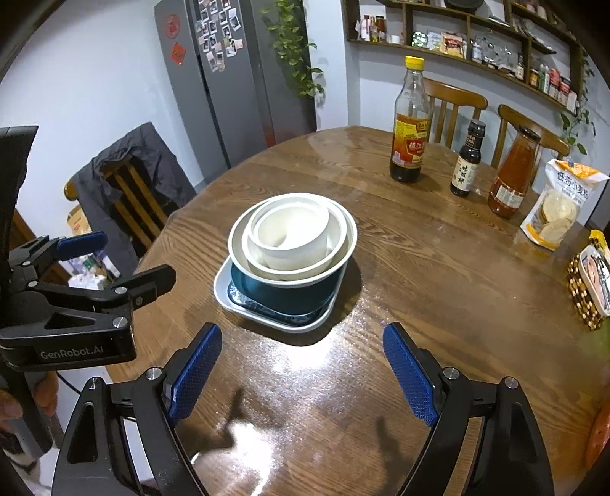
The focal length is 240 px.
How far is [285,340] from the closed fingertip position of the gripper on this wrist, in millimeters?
133

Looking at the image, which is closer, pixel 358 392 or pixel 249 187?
pixel 358 392

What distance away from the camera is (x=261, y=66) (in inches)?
33.87

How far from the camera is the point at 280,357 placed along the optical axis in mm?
239

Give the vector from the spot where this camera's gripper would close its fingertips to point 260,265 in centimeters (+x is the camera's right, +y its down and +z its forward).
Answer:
(-4.3, -3.2, 10.2)

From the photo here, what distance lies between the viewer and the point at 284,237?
10.55 inches

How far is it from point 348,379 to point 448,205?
34.7 centimetres

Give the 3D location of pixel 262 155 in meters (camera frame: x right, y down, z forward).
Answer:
(-0.102, -0.265, 0.539)

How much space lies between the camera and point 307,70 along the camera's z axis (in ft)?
3.40

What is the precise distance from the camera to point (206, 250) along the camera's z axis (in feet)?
1.15

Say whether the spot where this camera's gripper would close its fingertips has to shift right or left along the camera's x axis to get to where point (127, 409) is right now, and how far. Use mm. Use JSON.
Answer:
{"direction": "left", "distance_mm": 66}

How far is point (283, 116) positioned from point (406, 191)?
1.09 metres

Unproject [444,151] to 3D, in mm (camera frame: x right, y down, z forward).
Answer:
(380, -295, 499)

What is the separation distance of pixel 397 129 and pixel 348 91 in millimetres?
1088

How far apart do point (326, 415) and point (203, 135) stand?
1.75 meters

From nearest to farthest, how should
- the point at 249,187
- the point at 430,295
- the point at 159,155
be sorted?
1. the point at 430,295
2. the point at 249,187
3. the point at 159,155

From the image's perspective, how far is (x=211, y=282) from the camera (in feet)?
1.02

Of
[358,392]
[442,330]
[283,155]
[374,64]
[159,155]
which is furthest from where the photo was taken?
[374,64]

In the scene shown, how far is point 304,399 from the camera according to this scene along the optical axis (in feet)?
0.68

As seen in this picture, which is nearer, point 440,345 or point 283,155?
point 440,345

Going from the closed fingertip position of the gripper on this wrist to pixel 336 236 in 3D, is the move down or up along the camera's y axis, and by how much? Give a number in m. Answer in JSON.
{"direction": "up", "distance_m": 0.063}

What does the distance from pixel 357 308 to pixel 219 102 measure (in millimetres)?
1396

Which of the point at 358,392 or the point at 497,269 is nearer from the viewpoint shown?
the point at 358,392

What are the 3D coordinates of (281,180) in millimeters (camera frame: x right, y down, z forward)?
(-43, -161, 450)

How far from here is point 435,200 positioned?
37.3 centimetres

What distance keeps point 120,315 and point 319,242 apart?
0.18 metres

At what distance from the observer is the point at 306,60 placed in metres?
1.00
